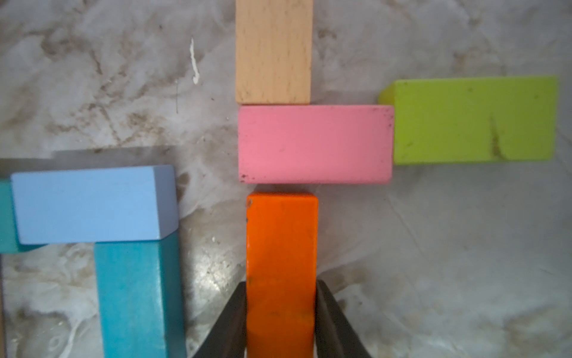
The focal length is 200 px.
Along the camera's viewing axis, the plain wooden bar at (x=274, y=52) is 3 in out.
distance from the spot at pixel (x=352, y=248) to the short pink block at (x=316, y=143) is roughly 2 in
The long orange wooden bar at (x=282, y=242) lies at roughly 3 in from the camera.
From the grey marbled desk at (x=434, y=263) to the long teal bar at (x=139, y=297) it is 5 in.
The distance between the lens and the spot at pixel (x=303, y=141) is 3 in.
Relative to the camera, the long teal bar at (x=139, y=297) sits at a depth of 3 in.
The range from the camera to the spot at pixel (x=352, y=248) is 4 in.
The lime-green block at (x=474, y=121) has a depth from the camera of 3 in.
